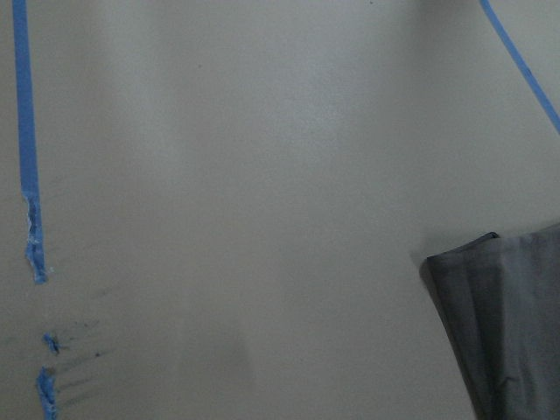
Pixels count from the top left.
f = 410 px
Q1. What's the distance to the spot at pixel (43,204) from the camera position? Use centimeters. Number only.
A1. 25.0

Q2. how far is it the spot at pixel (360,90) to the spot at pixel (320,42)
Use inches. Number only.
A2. 2.2

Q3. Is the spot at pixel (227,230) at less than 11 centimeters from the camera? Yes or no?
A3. no

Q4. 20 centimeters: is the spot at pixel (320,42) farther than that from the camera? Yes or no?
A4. yes

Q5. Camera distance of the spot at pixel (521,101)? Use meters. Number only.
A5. 0.344

